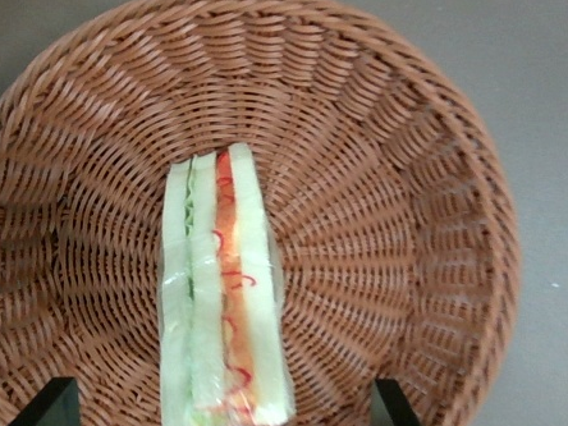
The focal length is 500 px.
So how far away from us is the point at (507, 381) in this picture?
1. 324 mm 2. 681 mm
1
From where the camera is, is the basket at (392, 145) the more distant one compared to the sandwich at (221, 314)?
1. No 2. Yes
2
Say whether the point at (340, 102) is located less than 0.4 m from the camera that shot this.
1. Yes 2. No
1
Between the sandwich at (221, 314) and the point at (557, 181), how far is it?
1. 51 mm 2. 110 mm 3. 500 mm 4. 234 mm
4
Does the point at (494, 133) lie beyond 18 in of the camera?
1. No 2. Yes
1
